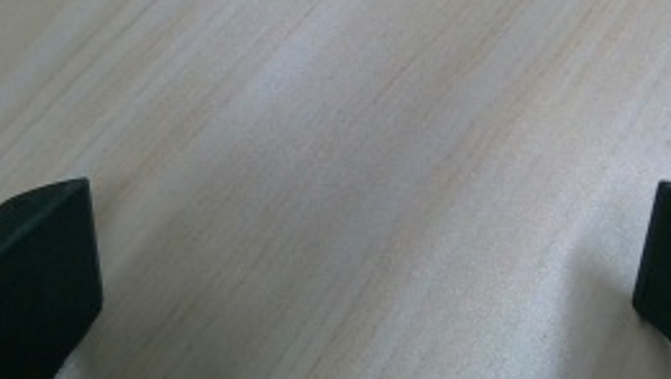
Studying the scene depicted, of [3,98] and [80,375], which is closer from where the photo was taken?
[80,375]

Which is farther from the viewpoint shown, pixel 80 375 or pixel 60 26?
pixel 60 26

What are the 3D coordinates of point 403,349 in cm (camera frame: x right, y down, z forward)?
(1.2, 2.7, 9.7)

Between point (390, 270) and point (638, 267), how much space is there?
1.80 inches

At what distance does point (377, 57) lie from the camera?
0.12m

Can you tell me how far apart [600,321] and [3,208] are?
9.7 centimetres

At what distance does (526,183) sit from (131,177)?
7.7cm

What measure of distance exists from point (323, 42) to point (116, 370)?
0.254 ft

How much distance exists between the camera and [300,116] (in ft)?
0.38

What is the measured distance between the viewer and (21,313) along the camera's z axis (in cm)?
6.6

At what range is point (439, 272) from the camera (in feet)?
0.34

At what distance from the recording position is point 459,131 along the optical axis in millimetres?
114

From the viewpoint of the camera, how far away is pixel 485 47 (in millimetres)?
123

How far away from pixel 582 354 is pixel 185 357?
6.8 centimetres

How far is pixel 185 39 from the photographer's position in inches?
4.79

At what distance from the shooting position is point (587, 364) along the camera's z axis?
97mm

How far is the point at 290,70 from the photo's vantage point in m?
0.12

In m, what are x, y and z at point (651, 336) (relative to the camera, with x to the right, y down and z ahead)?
(0.055, 0.025, 0.099)

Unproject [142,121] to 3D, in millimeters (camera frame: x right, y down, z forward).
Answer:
(-40, -14, 113)

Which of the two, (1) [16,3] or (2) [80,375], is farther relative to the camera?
(1) [16,3]

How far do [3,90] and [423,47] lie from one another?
3.60 inches
